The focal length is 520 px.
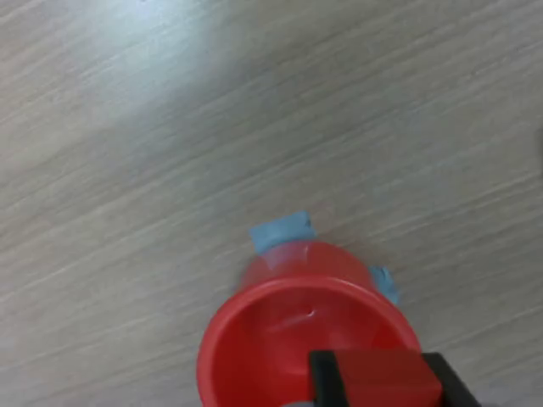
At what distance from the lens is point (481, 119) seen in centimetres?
26.0

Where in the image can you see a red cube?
(387, 373)

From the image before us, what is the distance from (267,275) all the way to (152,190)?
0.093 m

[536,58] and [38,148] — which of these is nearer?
[536,58]

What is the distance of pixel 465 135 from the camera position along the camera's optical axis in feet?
0.862

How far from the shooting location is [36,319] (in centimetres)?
30.2

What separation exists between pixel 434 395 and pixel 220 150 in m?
0.172

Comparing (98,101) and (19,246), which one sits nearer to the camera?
(98,101)

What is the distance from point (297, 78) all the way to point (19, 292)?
0.197m

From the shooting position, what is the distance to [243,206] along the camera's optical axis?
27.9 centimetres

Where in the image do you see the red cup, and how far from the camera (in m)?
(301, 335), 0.287 m

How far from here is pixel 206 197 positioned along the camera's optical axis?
0.914 ft

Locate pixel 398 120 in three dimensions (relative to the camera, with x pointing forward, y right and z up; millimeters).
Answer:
(263, 65, 43)

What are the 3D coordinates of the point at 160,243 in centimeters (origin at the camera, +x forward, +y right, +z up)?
(28.7, -6.1, -2.1)

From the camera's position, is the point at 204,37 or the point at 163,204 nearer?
the point at 204,37

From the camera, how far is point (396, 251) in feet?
0.918

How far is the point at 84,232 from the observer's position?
0.287m

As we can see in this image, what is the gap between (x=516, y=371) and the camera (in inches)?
11.52

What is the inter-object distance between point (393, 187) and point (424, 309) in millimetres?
71
